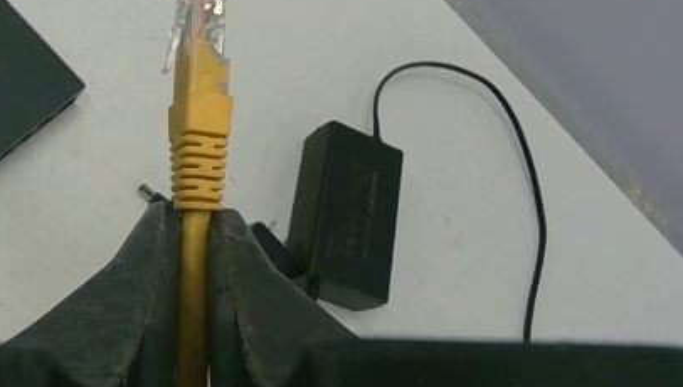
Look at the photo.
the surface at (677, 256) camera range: 69.5 centimeters
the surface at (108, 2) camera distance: 44.4 centimeters
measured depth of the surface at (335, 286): 44.1 centimeters
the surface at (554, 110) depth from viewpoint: 66.9 centimeters
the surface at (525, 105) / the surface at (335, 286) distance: 28.8 centimeters
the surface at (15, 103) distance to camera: 36.6 centimeters
